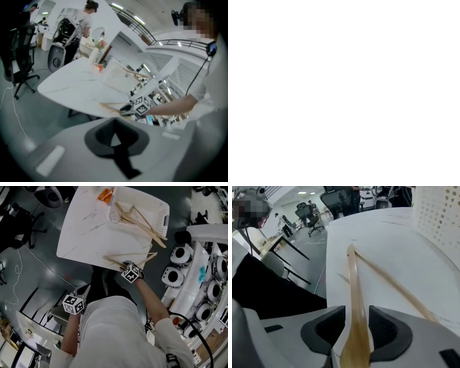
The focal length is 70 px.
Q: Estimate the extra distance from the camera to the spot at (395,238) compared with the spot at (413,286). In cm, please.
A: 7.1
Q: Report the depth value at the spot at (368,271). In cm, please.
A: 14.4
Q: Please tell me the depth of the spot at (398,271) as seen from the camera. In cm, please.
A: 12.2
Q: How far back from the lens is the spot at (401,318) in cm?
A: 5.9
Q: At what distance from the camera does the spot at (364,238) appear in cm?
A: 20.6
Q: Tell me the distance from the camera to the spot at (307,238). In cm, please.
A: 237.8
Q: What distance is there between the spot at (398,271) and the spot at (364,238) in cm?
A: 14.6
